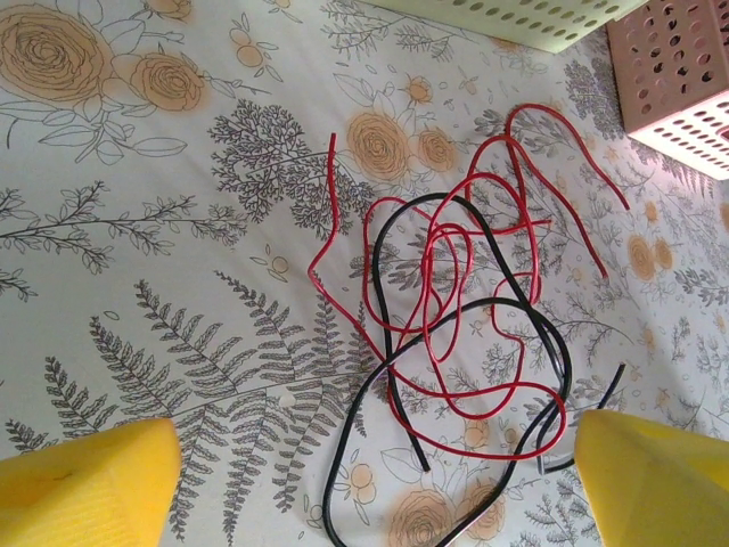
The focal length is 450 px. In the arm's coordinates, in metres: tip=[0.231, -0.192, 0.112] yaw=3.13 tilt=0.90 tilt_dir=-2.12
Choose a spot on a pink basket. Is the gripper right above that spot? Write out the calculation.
Pink basket: at (669, 46)
Going straight down, the gripper lands at: (239, 423)
Offset right in the image ~ 0.319 m
Offset up in the image ~ 0.289 m
Image right, in the arm's axes = (cos(yaw), sin(yaw)) = (cos(3.13), sin(3.13)) = (-1.000, 0.012)
Image up, in the arm's axes = (-sin(yaw), cos(yaw)) = (-0.012, -1.000)
Move = offset right * image right + offset up * image up = 0.319 * (-1.000, 0.012) + 0.289 * (-0.012, -1.000) = (-0.322, -0.285) m
New position = tip + move = (0.231, -0.192) + (-0.322, -0.285) = (-0.091, -0.477) m
Length of the move = sqrt((-0.322)**2 + (-0.285)**2) = 0.430 m
Lined up (within 0.02 m)? 0.430 >= 0.02, so no
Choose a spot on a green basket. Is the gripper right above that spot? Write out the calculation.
Green basket: at (542, 25)
Going straight down, the gripper lands at: (239, 423)
Offset right in the image ~ 0.185 m
Offset up in the image ~ 0.262 m
Image right, in the arm's axes = (cos(yaw), sin(yaw)) = (cos(3.13), sin(3.13)) = (-1.000, 0.012)
Image up, in the arm's axes = (-sin(yaw), cos(yaw)) = (-0.012, -1.000)
Move = offset right * image right + offset up * image up = 0.185 * (-1.000, 0.012) + 0.262 * (-0.012, -1.000) = (-0.188, -0.260) m
New position = tip + move = (0.231, -0.192) + (-0.188, -0.260) = (0.043, -0.452) m
Length of the move = sqrt((-0.188)**2 + (-0.260)**2) = 0.321 m
Lined up (within 0.02 m)? 0.321 >= 0.02, so no
